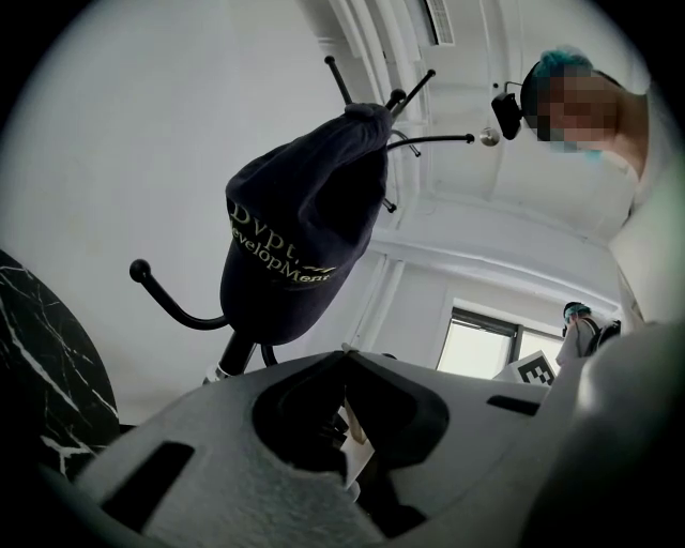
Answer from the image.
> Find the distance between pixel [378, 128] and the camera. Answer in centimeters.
8 cm.
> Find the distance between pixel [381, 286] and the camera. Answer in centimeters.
165 cm.
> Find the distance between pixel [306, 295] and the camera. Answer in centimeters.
13 cm.
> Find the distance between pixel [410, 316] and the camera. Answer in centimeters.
151 cm.
